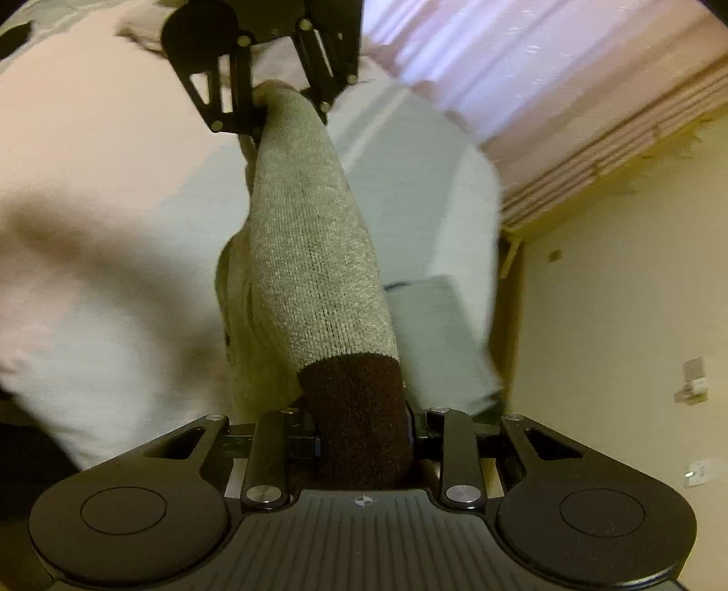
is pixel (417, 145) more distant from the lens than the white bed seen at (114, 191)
Yes

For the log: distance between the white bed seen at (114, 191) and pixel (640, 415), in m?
1.961

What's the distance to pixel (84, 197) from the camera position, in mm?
472

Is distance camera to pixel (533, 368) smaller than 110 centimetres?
No

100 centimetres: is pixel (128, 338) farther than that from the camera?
No

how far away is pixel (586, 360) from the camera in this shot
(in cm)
148.8

